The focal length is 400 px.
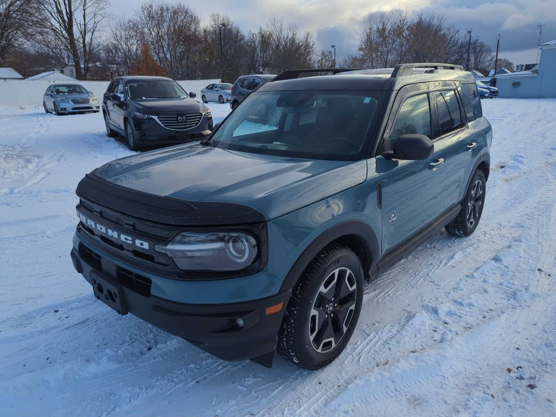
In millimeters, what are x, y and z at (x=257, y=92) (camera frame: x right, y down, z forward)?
(-204, -1165, 4023)

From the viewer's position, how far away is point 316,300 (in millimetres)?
2523

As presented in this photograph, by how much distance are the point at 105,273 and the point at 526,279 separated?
364 cm

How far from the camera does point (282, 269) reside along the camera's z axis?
7.20 ft

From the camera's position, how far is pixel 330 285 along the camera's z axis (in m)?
2.58

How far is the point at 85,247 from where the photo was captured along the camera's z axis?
111 inches

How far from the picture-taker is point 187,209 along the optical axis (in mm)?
2127

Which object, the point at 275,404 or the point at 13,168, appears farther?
the point at 13,168

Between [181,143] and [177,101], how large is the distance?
1.23 metres

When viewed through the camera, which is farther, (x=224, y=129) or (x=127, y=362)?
(x=224, y=129)

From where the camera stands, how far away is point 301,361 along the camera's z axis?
2484mm

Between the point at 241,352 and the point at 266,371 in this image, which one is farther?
the point at 266,371

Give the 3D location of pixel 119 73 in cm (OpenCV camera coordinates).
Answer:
(-2311, -1964, 5856)

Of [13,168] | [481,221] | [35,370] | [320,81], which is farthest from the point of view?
[13,168]

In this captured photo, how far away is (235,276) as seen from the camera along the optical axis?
210cm

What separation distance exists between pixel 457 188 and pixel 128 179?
3.29 metres

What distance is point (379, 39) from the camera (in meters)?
35.5

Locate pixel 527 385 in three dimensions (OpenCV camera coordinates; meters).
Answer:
(1.55, 1.10, 2.51)

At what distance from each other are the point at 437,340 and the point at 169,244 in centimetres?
207

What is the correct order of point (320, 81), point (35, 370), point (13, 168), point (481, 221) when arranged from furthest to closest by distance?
point (13, 168), point (481, 221), point (320, 81), point (35, 370)

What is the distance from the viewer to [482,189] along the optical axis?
5027 mm

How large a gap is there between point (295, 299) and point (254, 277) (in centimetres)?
38

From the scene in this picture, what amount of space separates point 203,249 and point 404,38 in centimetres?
3701
